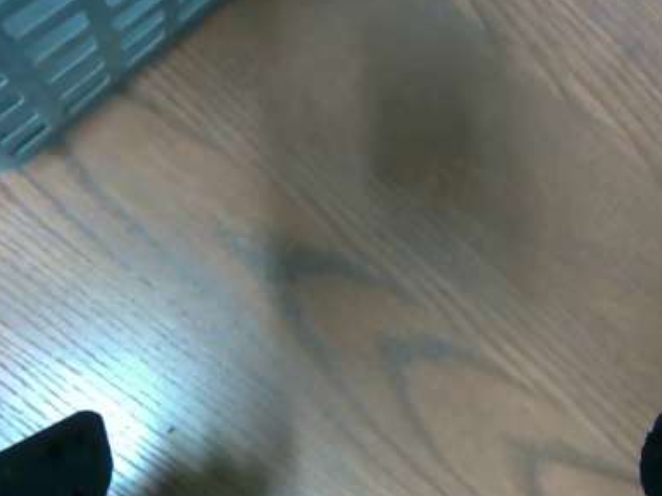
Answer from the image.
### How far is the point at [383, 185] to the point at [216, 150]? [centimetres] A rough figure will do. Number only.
10

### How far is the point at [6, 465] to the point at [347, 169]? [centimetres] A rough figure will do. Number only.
29

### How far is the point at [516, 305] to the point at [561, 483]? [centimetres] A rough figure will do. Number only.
12

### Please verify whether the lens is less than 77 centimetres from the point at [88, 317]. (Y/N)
Y

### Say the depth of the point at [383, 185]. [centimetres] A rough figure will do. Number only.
36

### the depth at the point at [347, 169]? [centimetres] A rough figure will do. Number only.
35

